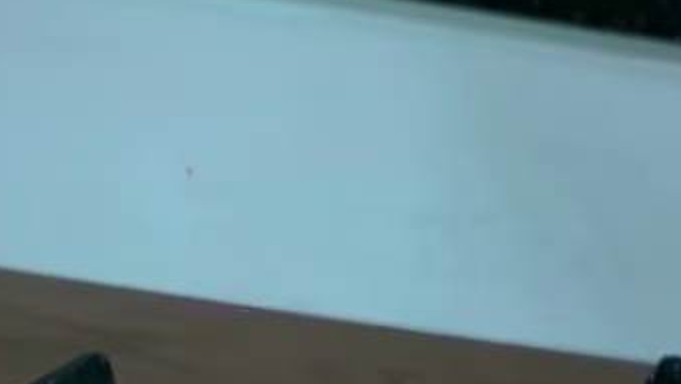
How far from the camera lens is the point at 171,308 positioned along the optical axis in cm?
77.3

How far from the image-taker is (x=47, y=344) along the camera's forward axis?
2.268 feet

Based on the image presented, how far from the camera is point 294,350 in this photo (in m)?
0.731

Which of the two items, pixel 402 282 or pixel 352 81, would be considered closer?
pixel 352 81

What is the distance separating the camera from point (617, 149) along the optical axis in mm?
690

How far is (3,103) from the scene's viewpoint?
71.0cm

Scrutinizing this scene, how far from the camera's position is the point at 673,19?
2.182 ft

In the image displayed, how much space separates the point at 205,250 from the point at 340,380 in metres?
0.212

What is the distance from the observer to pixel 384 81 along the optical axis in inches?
26.63

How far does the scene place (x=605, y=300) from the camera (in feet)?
2.476

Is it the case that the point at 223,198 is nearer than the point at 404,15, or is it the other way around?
the point at 404,15

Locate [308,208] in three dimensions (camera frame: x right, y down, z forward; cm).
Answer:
(-3.4, 1.7, 73.4)

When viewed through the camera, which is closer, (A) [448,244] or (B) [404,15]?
(B) [404,15]

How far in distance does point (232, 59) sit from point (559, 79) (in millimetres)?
342

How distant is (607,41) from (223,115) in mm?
412

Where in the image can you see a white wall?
[398,157]

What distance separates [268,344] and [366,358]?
11.0cm

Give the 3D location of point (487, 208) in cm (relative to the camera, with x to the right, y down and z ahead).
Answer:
(16.4, 1.7, 72.1)
